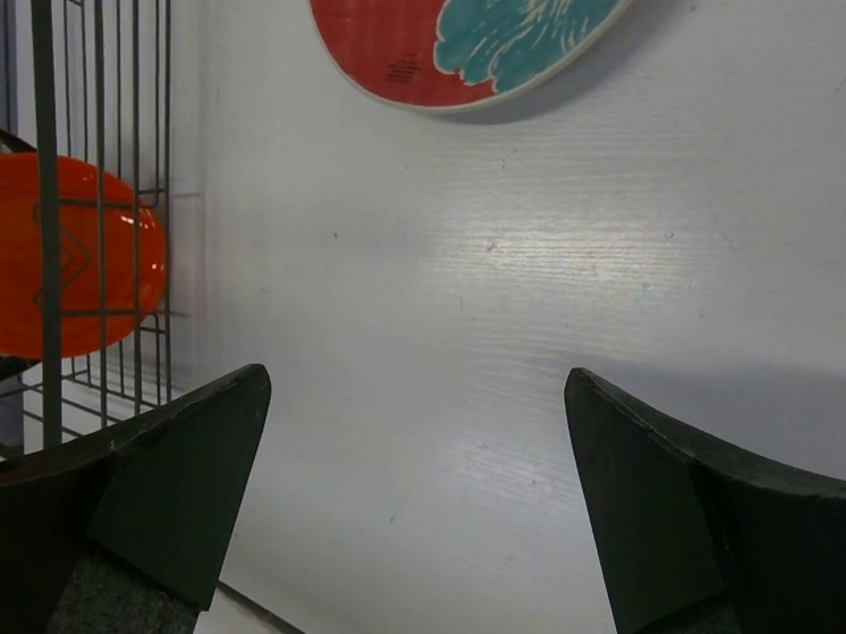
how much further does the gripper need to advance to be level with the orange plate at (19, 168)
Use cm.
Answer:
That'd be 22.8 cm.
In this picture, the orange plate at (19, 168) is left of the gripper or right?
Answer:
Hmm, left.
